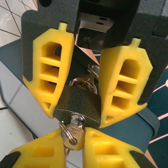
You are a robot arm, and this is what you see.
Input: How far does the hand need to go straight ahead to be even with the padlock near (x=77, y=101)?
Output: 1.0 centimetres.
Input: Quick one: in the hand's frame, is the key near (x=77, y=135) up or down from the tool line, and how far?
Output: 1.1 centimetres up relative to the gripper axis.
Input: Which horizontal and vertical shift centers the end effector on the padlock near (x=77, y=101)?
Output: I'd say 0.3 centimetres right and 2.1 centimetres up.
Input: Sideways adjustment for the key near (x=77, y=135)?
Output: About 0.2 centimetres right, I think.
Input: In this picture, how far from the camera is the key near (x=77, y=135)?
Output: The depth is 8.0 centimetres.
